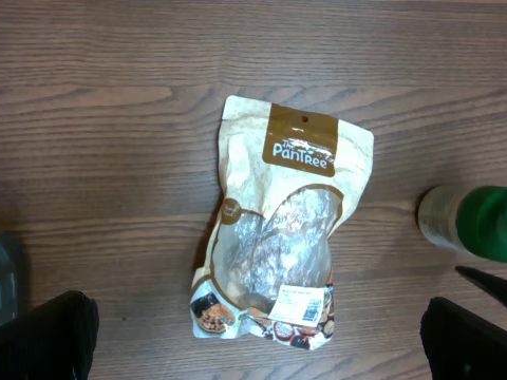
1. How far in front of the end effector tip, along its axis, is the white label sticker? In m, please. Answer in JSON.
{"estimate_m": 0.165}
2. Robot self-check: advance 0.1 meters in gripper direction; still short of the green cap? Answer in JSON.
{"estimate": true}
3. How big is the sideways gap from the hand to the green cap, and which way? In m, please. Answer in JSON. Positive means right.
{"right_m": 0.198}
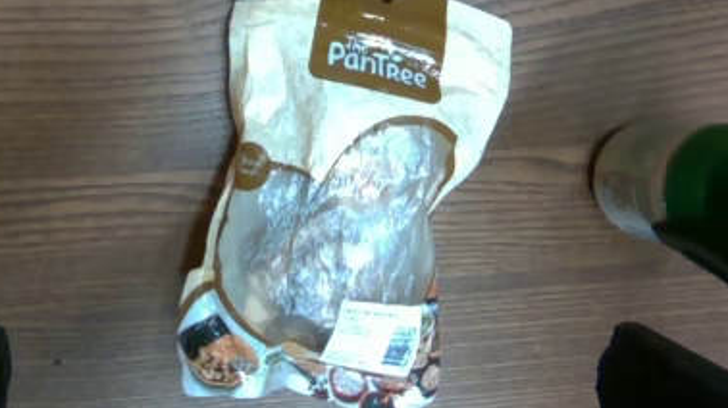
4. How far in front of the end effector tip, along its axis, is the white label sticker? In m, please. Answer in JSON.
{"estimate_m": 0.166}
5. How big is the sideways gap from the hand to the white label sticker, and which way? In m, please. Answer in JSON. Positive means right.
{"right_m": 0.039}
